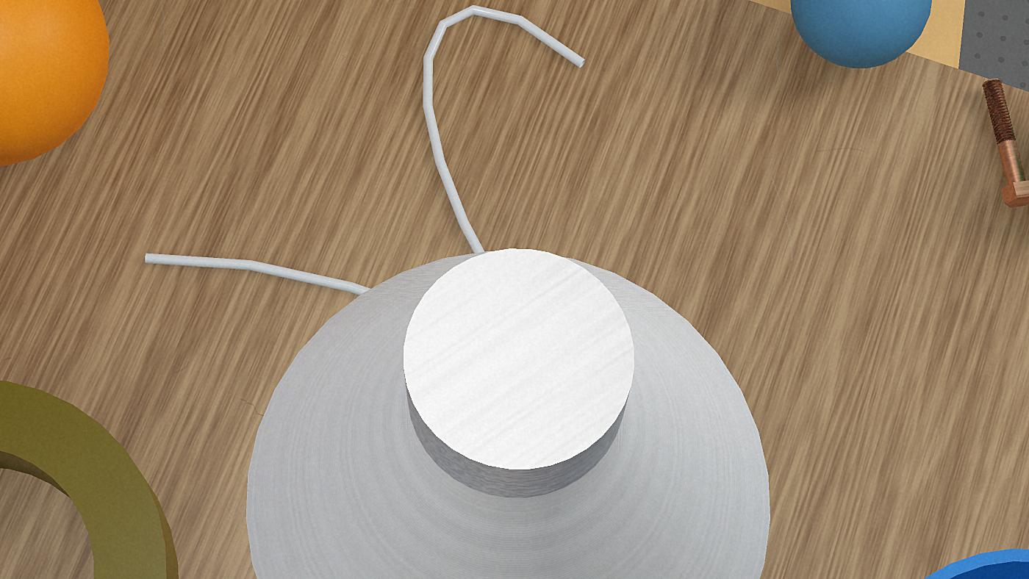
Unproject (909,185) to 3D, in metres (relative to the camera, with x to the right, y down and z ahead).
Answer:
(0.122, -0.032, 0.598)

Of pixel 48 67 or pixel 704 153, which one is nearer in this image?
pixel 48 67

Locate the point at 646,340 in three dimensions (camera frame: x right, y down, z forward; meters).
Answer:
(0.021, 0.008, 0.303)

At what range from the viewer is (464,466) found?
25.2 centimetres

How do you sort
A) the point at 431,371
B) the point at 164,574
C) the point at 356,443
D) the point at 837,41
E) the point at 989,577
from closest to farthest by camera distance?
the point at 431,371 → the point at 356,443 → the point at 989,577 → the point at 164,574 → the point at 837,41

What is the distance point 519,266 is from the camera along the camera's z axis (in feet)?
0.840

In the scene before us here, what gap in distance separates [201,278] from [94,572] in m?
0.099

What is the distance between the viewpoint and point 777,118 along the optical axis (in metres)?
0.605

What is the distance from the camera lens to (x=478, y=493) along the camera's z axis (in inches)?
10.36

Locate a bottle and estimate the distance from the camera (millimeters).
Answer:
[508, 436], 248 millimeters

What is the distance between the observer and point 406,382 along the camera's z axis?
0.822 feet

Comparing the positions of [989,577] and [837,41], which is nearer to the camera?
[989,577]

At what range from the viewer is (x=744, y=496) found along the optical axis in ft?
1.036

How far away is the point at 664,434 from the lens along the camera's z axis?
0.288 metres

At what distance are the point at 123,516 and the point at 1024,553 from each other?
0.241m

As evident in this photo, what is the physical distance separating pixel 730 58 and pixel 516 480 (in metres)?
0.378

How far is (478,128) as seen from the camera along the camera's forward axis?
1.974ft

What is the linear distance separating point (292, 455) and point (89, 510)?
0.242m
